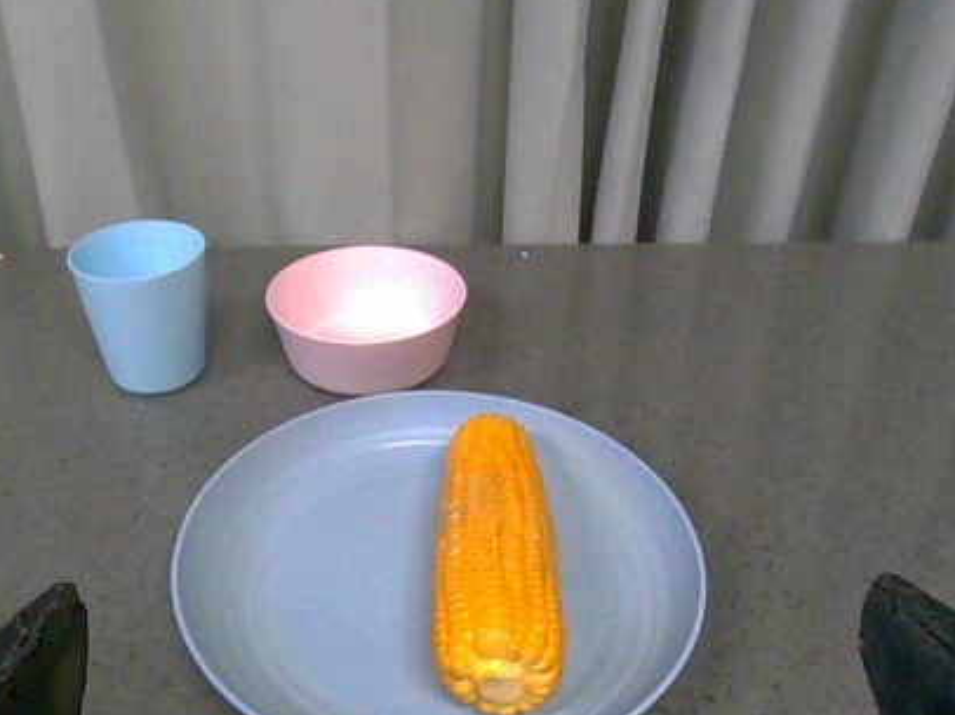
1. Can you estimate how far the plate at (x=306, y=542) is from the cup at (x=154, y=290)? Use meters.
0.167 m
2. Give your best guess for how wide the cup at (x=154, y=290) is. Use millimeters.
About 66 mm across.
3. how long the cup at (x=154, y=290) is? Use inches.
around 4.0 in
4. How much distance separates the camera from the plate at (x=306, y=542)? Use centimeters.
It's roughly 43.3 cm from the lens.
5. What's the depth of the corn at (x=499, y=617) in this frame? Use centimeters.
Estimated at 34.0 cm.
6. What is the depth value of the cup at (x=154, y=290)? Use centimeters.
50.2 cm.
